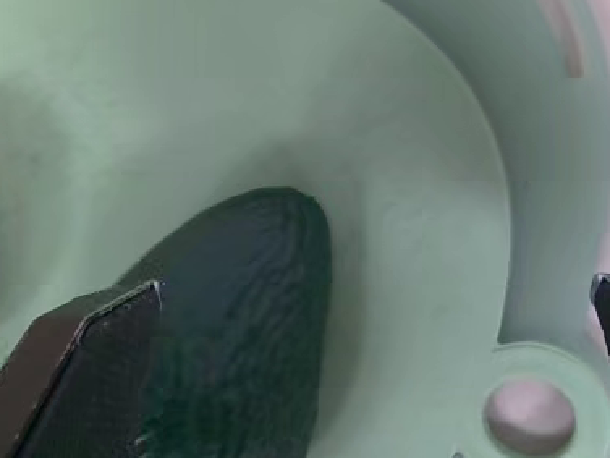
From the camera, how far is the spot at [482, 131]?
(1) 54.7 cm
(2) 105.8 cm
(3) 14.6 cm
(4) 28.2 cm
3
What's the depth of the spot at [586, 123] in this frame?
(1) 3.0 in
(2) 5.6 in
2
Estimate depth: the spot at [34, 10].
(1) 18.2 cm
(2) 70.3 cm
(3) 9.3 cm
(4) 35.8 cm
1
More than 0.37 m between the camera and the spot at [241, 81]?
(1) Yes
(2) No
2
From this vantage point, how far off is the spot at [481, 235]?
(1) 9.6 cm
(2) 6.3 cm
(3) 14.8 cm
3
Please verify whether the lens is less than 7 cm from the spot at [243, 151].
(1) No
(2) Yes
1
